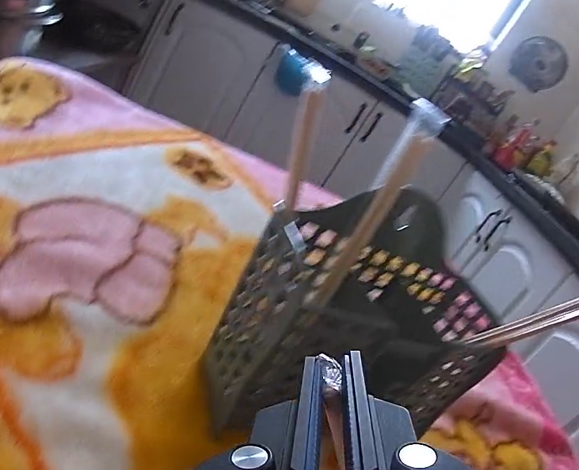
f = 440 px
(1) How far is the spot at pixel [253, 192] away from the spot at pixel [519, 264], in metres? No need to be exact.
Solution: Close to 0.80 metres.
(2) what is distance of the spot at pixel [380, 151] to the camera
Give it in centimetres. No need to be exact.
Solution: I'd estimate 159 centimetres.
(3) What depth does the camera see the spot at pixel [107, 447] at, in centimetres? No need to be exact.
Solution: Roughly 20 centimetres.
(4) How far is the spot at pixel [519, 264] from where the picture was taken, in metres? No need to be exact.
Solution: Close to 1.03 metres.
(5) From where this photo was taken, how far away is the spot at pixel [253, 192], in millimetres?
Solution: Depth: 561 millimetres.
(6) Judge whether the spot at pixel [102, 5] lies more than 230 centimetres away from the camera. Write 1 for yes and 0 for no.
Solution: 0
